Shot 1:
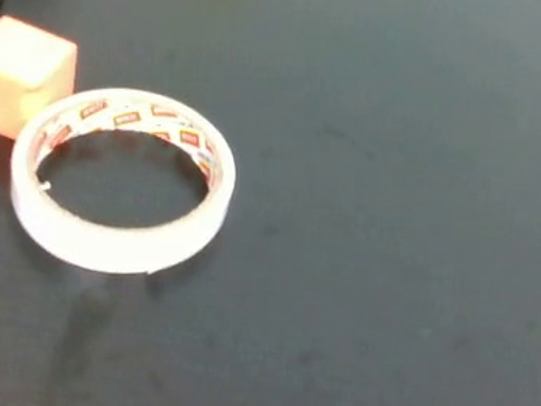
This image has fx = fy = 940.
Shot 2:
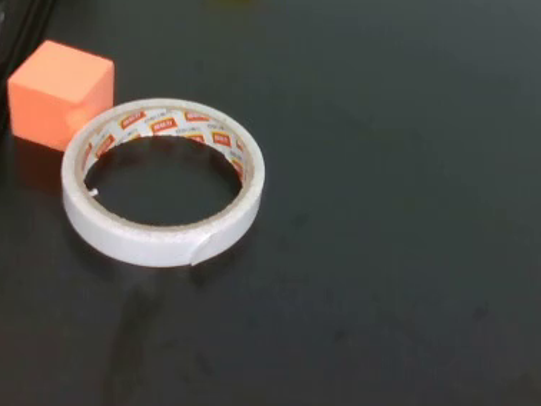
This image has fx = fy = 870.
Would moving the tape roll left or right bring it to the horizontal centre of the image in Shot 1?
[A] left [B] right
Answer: B
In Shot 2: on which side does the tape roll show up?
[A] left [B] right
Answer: A
